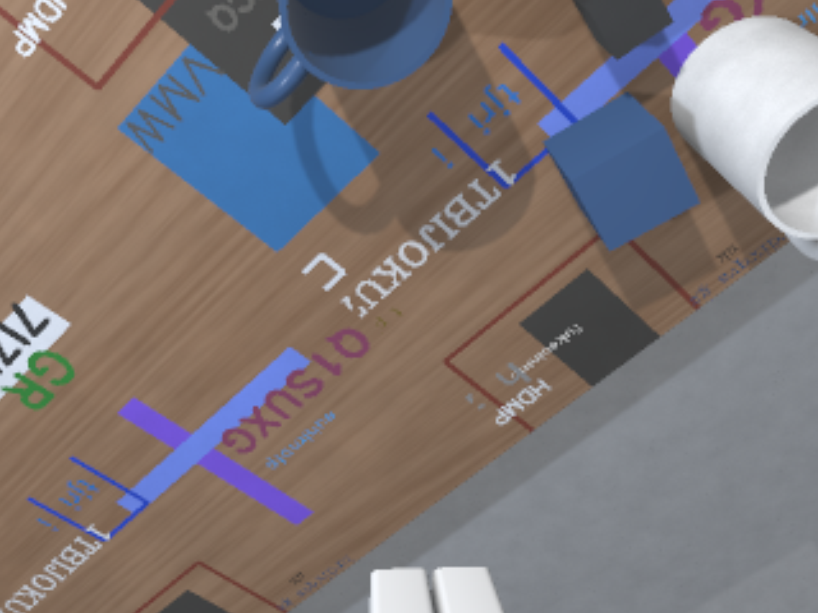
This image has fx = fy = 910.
how far ahead of the gripper tips is the block at <622, 169> along its axis

338 mm.

In 3D, how far are the fingertips from the cube at <622, 8>?

388 mm.

how far till the fingertips are even with pixel <642, 100>

389 mm.

